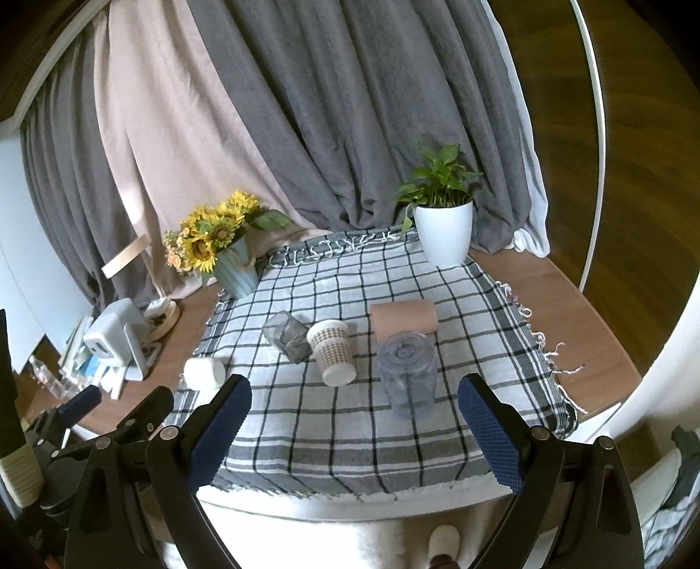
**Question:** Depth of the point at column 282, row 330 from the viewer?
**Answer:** 54.7 cm

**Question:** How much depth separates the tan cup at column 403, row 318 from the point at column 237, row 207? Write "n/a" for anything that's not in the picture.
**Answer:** 17.2 cm

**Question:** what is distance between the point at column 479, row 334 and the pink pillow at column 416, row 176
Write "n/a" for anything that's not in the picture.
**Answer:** n/a

